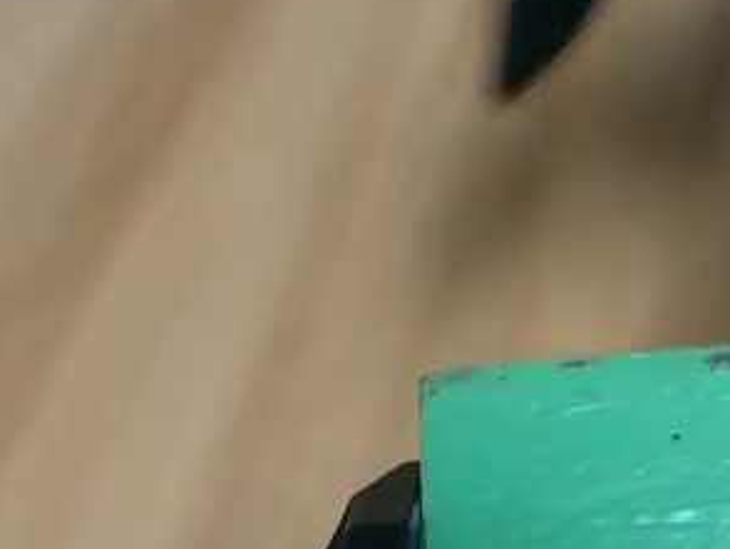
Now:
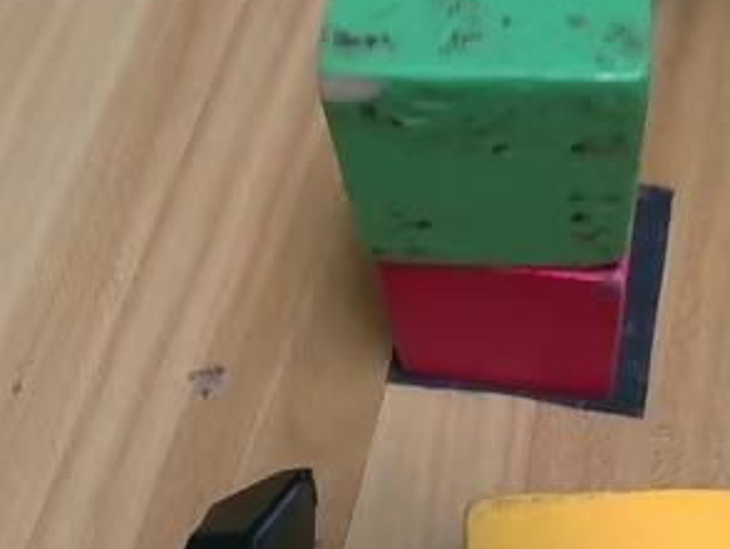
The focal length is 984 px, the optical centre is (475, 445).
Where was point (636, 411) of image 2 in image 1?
out of view
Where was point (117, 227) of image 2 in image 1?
out of view
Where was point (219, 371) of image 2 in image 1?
out of view
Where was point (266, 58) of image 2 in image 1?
[332, 440]
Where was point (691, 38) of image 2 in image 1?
hidden
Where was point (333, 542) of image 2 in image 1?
out of view
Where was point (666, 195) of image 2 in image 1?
out of view
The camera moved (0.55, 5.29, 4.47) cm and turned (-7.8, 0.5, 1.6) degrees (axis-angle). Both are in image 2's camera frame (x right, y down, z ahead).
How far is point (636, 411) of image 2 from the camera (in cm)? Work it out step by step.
In image 1: out of view, so can't triangulate
Estimated depth ≈ 18.7 cm
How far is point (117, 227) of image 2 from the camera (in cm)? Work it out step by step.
In image 1: out of view, so can't triangulate
Estimated depth ≈ 21.0 cm
